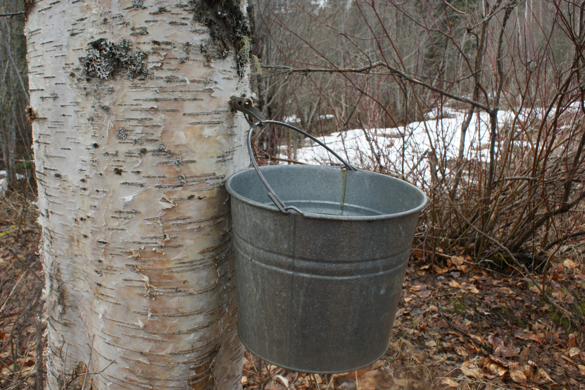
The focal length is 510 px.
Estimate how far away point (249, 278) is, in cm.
78.0
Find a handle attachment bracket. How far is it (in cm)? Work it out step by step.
Position in the image: (247, 109)
Endpoints: (230, 97), (263, 121)
Size in pixels = √((263 − 230)² + (121 − 97)²) = 41 px
Real size ≈ 6.3 cm
Distance = focal length × real size / size in pixels = 510 × 6.3 / 41 = 78.4 cm
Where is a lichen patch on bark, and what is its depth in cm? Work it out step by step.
Position in the image: (113, 59)
Endpoints: (79, 57), (145, 63)
Size in pixels = √((145 − 79)² + (63 − 57)²) = 66 px
Real size ≈ 9.3 cm
Distance = focal length × real size / size in pixels = 510 × 9.3 / 66 = 71.9 cm
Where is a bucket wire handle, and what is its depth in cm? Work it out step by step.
Position in the image: (264, 180)
Endpoints: (268, 120), (303, 214)
Size in pixels = √((303 − 268)² + (214 − 120)²) = 100 px
Real size ≈ 13.7 cm
Distance = focal length × real size / size in pixels = 510 × 13.7 / 100 = 69.9 cm
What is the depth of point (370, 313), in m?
0.76
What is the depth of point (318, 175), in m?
0.95
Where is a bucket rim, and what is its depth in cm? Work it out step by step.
Position in the image: (325, 215)
Endpoints: (225, 187), (425, 206)
Size in pixels = √((425 − 225)² + (206 − 187)²) = 201 px
Real size ≈ 28.1 cm
Distance = focal length × real size / size in pixels = 510 × 28.1 / 201 = 71.3 cm
